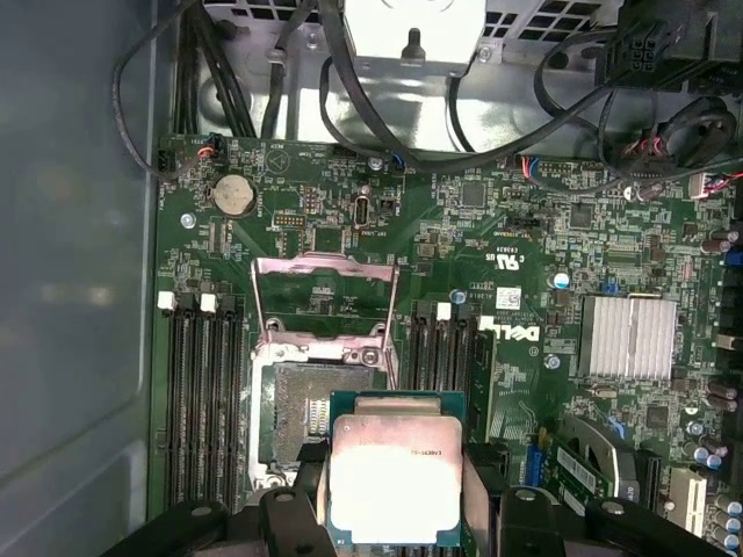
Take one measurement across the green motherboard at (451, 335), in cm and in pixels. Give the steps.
Actual size ≈ 30.1 cm
Edges: (153, 326), (713, 343)
Apparent size = √((713 − 153)² + (343 − 326)²) = 560 px
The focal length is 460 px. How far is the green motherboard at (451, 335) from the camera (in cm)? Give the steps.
Distance from the camera = focal length × actual size ÷ apparent size = 460 × 30.1 ÷ 560 = 24.7 cm
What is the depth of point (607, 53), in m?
0.188
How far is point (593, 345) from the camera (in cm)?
23.6
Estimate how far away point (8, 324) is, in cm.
14.0
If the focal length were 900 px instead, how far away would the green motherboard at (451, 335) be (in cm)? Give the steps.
Distance from the camera = focal length × actual size ÷ apparent size = 900 × 30.1 ÷ 560 = 48.4 cm
